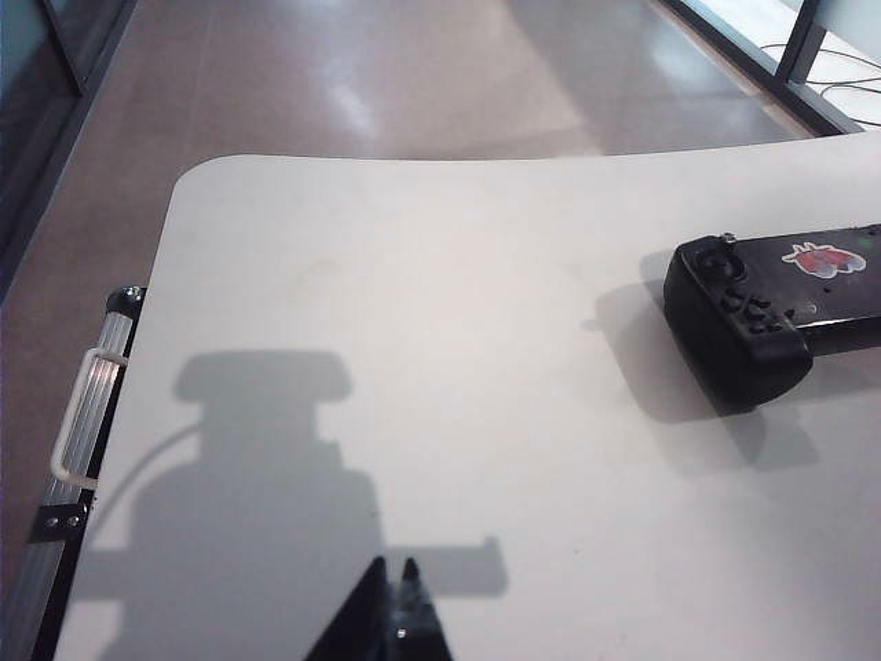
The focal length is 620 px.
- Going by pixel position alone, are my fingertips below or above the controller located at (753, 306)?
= Below
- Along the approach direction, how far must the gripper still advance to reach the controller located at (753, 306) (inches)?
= 9.5
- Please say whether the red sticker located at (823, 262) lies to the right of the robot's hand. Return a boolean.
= True
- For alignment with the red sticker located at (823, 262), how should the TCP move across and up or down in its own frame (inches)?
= right by 9.4, then down by 2.9
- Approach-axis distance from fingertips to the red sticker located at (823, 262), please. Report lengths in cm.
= 30.2
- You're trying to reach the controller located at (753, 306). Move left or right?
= right
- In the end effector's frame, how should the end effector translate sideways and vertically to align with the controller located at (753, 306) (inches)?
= right by 6.7, then down by 2.9
